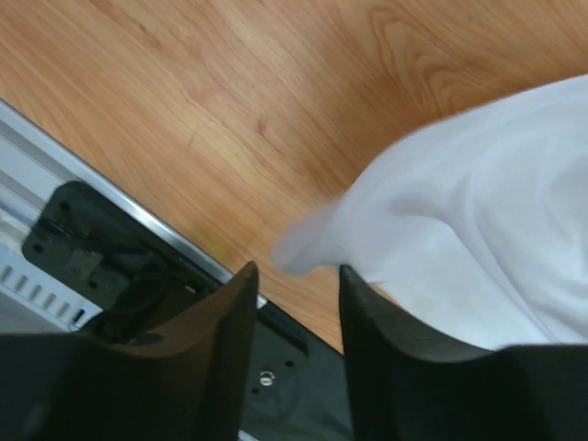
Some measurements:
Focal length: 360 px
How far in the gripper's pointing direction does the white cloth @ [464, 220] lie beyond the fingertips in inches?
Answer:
Approximately 2.3 inches
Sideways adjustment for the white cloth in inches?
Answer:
Right by 3.9 inches
